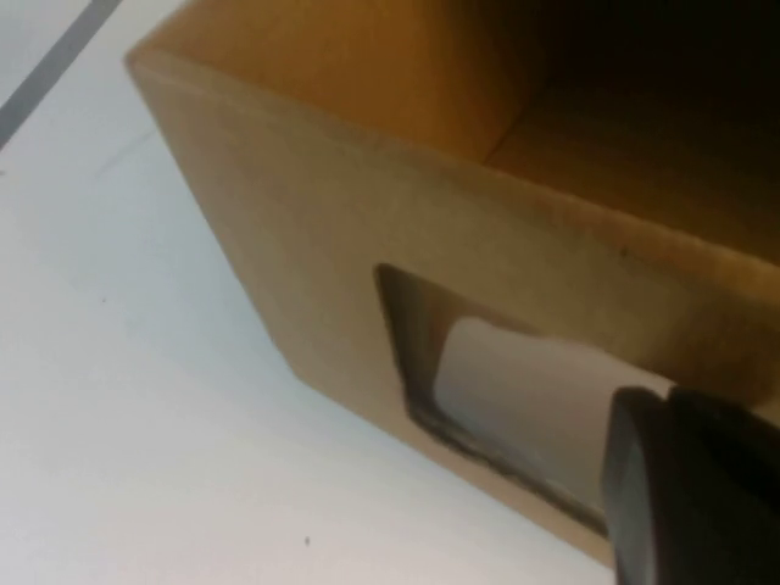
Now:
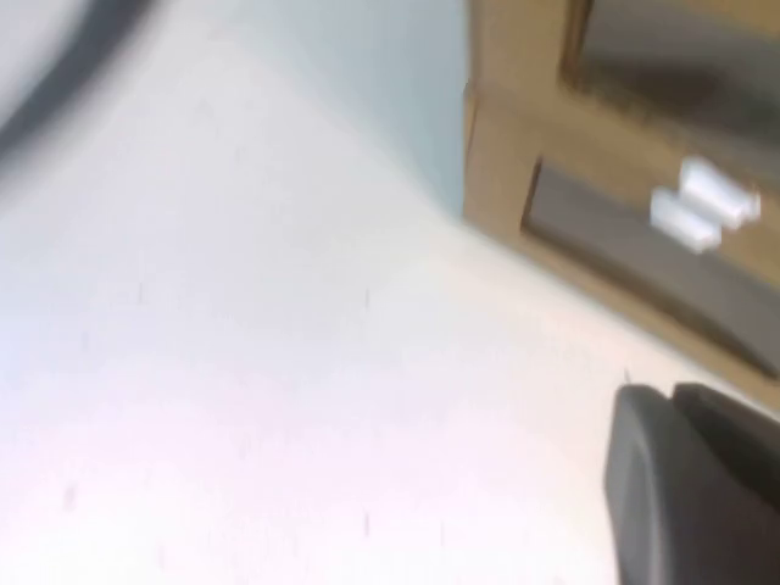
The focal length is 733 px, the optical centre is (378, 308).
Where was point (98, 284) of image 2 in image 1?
out of view
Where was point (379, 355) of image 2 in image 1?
out of view
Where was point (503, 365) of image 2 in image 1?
out of view
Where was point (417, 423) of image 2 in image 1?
out of view
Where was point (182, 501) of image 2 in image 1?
out of view
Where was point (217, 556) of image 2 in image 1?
out of view
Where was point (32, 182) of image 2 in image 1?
out of view
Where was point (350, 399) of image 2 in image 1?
out of view
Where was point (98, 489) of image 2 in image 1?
out of view
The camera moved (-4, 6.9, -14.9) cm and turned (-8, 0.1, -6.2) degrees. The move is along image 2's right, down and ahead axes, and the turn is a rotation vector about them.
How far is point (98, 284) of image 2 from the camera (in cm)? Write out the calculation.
Same point in image 1: out of view, so can't triangulate
Depth ≈ 57.2 cm
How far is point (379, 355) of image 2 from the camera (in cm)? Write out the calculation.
Same point in image 1: out of view, so can't triangulate
Depth ≈ 51.9 cm
